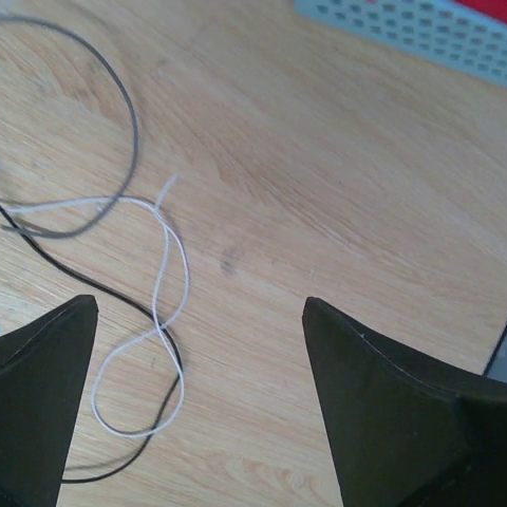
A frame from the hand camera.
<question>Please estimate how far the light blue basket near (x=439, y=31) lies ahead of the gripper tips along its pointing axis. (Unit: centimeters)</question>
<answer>around 20.9cm</answer>
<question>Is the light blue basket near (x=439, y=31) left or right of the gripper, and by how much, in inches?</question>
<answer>6.2in right</answer>
